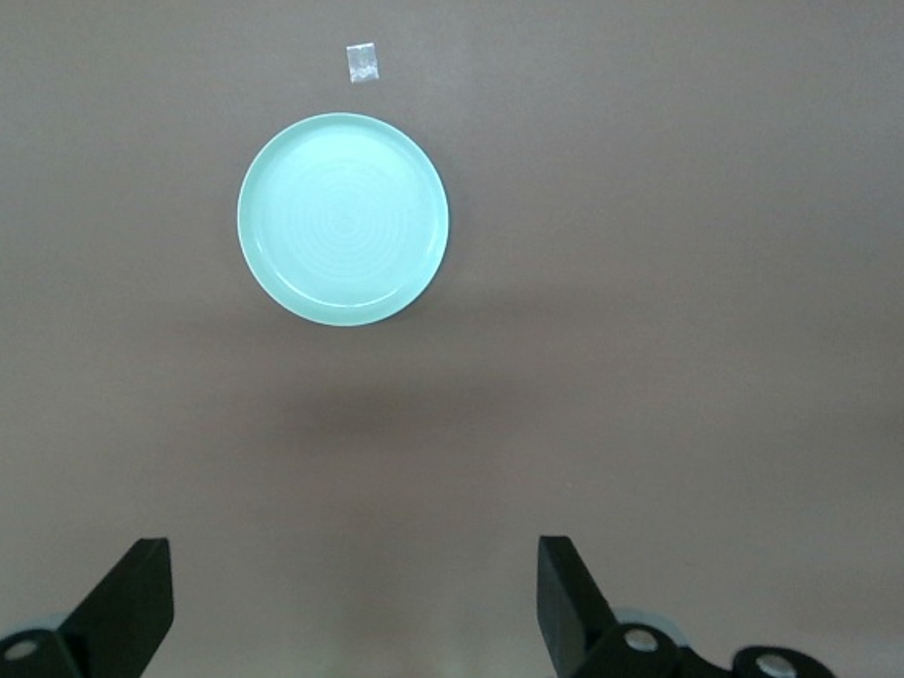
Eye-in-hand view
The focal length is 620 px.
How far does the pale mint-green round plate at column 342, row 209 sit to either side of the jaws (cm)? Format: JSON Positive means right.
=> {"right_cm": -3.7}
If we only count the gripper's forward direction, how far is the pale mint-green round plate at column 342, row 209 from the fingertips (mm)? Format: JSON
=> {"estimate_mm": 405}
